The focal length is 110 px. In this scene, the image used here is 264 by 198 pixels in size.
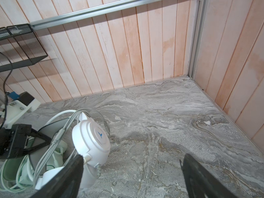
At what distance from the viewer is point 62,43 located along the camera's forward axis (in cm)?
56.0

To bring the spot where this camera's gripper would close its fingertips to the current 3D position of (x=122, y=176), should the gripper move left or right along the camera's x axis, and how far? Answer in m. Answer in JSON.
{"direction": "left", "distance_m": 0.029}

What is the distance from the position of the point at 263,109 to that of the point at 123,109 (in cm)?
48.4

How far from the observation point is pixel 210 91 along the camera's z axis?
21.70 inches

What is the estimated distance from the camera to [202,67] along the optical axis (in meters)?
0.580

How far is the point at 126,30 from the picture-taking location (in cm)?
54.3

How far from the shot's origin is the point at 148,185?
309 mm

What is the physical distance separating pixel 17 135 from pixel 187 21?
73.9 centimetres

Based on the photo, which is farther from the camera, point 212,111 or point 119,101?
point 119,101

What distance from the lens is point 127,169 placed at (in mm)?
348

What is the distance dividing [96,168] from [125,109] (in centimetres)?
33.4

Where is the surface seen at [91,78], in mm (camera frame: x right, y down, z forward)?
(-246, -115, 678)

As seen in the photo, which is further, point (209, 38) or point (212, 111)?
point (209, 38)

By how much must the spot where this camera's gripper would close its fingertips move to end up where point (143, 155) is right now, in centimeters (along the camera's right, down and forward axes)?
(3.8, 12.5, 27.4)

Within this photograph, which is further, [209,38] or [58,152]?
[209,38]

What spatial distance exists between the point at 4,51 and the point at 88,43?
433 mm

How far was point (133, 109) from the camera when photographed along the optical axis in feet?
1.730

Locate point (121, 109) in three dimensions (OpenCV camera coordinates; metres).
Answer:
(-0.052, 0.048, 0.545)

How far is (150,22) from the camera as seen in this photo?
20.79 inches

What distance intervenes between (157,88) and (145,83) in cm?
9.1

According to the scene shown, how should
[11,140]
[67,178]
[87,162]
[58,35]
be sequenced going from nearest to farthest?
[67,178] < [87,162] < [11,140] < [58,35]

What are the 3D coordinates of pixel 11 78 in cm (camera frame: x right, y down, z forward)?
(-70.7, -11.2, 64.8)

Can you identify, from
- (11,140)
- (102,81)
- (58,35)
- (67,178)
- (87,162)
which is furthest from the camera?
(102,81)

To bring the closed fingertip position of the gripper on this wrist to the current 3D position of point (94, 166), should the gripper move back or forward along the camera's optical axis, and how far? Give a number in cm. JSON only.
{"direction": "forward", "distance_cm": 11.7}

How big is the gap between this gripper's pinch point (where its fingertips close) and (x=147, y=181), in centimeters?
28.2

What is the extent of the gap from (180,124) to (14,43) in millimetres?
856

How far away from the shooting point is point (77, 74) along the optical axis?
0.657 metres
